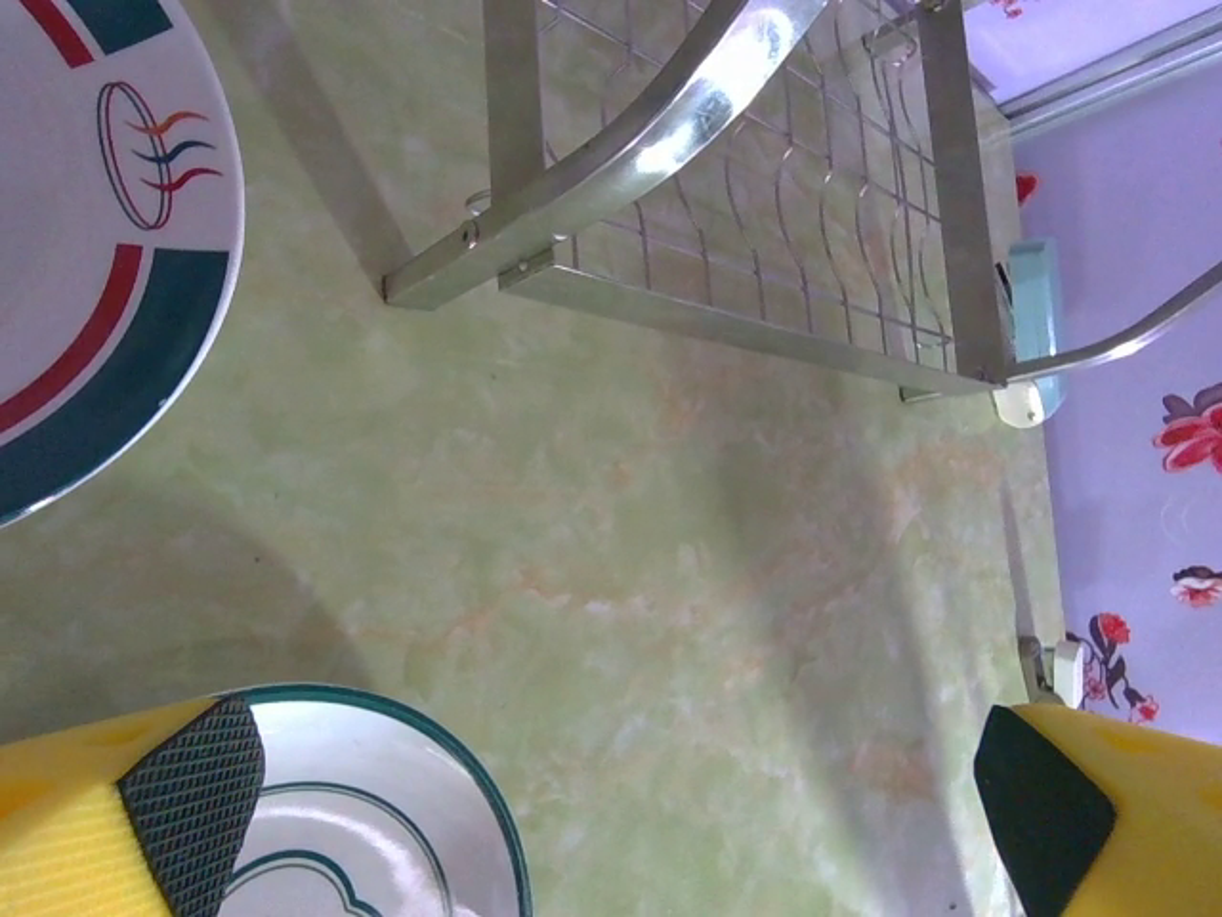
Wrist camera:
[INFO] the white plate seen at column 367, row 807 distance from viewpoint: 23.1 centimetres
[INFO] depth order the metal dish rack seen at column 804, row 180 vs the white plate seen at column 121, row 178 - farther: the metal dish rack
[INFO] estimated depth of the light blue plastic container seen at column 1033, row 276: 58.3 centimetres
